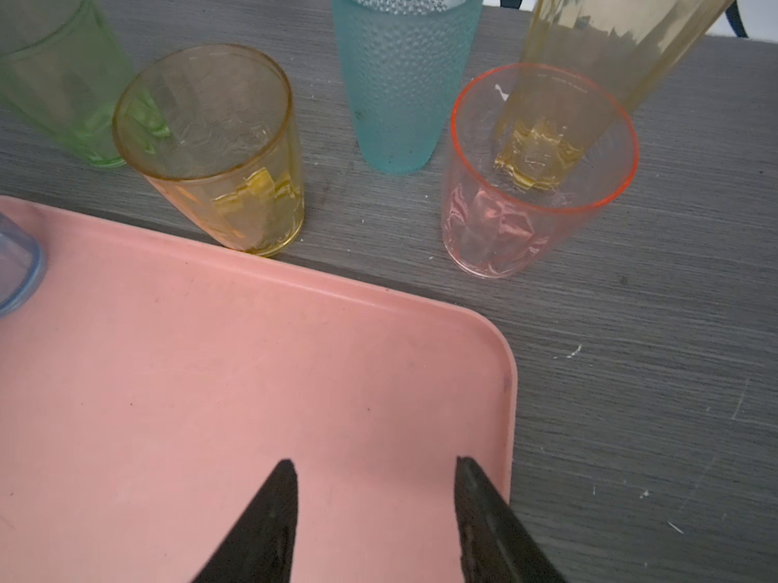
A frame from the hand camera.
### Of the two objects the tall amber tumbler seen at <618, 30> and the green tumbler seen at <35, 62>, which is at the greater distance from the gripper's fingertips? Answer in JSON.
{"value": "green tumbler"}

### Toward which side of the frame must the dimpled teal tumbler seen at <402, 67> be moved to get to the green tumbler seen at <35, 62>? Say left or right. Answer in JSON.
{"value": "left"}

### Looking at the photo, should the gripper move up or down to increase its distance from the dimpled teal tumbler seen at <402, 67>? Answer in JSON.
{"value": "down"}

